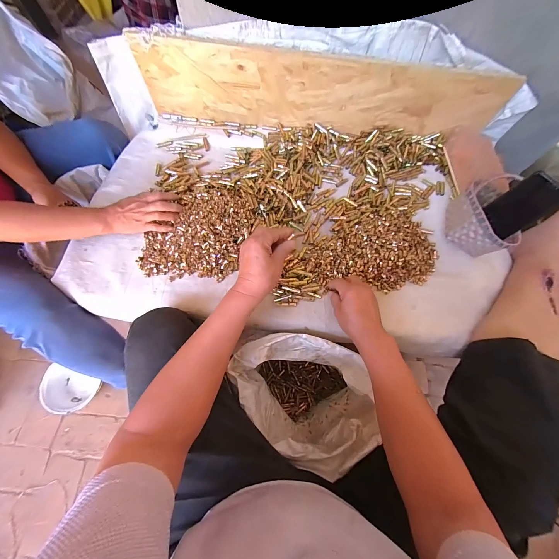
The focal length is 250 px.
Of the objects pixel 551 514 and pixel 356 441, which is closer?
pixel 551 514

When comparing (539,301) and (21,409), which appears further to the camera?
(21,409)

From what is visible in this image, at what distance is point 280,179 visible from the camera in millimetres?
640

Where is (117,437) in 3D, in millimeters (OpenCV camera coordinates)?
(-191, 186, 296)

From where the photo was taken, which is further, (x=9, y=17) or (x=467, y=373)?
(x=9, y=17)

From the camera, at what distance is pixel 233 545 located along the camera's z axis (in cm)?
24.5

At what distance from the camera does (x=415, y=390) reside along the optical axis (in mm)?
378

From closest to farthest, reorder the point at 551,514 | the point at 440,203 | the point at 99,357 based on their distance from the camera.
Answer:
the point at 551,514 < the point at 99,357 < the point at 440,203

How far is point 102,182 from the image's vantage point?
68.9 cm

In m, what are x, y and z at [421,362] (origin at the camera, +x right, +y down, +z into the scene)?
(0.551, 0.319, 0.969)

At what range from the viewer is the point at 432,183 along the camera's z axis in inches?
25.97

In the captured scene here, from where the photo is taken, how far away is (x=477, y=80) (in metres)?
0.575

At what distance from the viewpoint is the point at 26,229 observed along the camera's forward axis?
53.6 cm

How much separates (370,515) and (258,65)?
0.960 m

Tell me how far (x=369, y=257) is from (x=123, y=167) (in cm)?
72.8

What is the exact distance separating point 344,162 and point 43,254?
0.809 meters

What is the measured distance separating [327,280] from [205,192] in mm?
353

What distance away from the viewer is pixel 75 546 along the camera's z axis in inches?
7.38

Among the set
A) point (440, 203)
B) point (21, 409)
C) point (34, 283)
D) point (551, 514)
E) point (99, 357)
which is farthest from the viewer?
point (21, 409)

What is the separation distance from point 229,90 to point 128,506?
814 mm

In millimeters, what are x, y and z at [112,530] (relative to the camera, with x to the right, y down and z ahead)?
(-133, 199, 199)

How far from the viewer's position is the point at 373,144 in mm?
694

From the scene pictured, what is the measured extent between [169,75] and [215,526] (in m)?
0.893
